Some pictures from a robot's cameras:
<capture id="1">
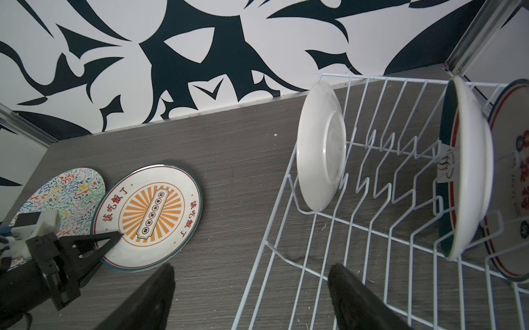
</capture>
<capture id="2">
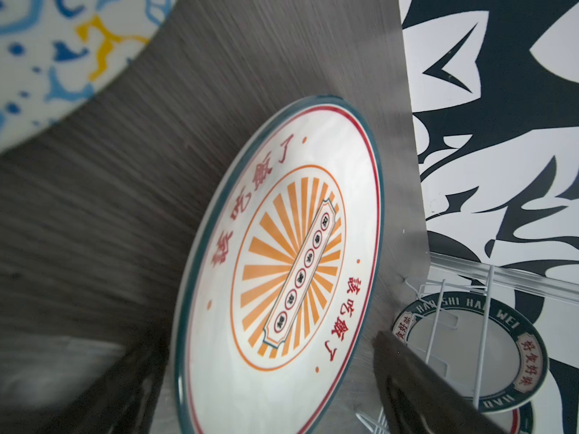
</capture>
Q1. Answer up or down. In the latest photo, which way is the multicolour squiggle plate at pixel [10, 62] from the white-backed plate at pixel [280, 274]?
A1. up

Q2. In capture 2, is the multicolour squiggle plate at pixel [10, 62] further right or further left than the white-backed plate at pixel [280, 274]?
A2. left

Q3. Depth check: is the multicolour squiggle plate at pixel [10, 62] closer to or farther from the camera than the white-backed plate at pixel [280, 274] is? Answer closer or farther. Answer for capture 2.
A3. closer

